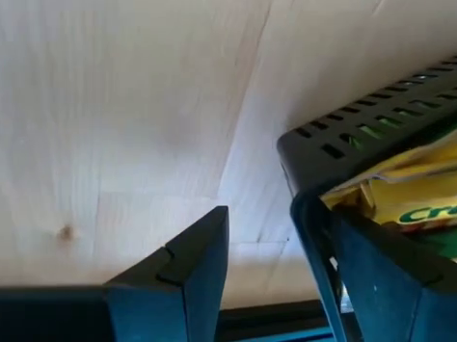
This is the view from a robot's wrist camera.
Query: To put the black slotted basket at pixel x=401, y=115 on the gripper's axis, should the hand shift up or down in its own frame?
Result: up
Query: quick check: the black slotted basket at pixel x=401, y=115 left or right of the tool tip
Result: right
